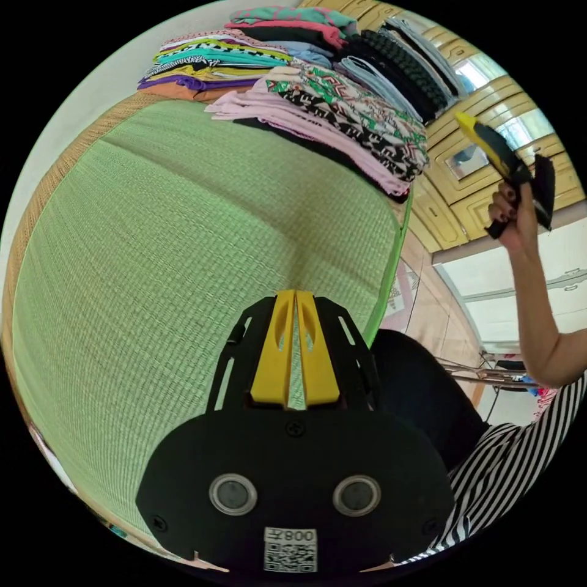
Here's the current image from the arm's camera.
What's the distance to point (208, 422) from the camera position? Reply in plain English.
About 1.8 inches.
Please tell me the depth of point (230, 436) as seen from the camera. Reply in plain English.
1.7 inches, roughly.
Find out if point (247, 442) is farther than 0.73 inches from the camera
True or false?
True
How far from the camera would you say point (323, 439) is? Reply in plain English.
Around 1.7 inches.
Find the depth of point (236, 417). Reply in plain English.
Somewhere near 1.9 inches.
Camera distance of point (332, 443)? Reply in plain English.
I'd estimate 1.7 inches.
